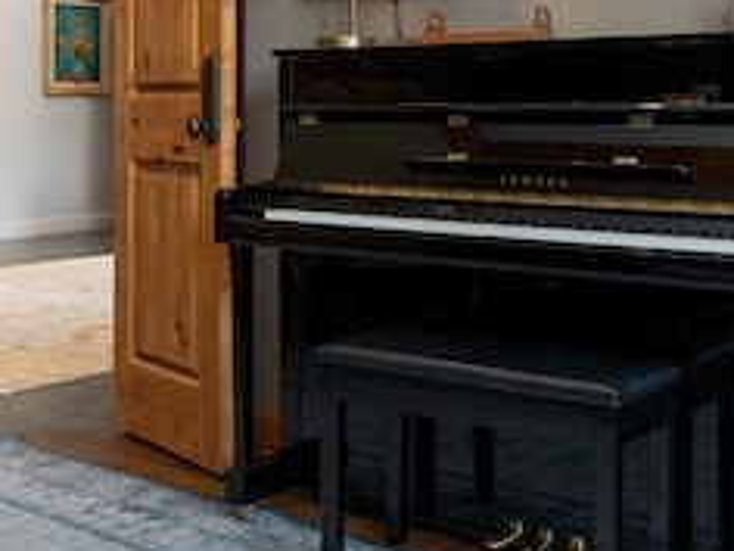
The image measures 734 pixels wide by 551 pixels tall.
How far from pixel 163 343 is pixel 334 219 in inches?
38.5

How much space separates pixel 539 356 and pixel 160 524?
1.02 metres

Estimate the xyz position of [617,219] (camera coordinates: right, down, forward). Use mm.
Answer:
(443, -104, 2393)

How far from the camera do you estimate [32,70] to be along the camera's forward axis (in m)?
9.63

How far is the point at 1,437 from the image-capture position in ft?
12.0

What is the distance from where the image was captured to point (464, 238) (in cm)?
253

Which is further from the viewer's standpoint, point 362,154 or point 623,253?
point 362,154

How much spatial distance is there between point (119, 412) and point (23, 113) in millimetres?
6396

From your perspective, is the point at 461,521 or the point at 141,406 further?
the point at 141,406

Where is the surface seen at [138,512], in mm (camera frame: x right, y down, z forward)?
(-544, 558, 3047)

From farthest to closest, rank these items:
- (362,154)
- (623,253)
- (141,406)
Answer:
(141,406)
(362,154)
(623,253)

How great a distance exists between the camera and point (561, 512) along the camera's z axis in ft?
9.30

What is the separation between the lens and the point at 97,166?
10.3 meters

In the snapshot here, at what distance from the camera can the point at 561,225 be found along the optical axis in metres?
2.44

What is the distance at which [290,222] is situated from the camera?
2.83m

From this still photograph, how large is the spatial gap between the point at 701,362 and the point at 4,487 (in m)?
1.70

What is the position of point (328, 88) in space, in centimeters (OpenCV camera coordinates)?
(-9, -44, 300)

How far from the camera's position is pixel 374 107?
9.39ft

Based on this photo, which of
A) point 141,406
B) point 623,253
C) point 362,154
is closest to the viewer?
point 623,253

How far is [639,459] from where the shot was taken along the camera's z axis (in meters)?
2.68

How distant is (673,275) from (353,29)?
1250mm

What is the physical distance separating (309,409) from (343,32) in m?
0.99
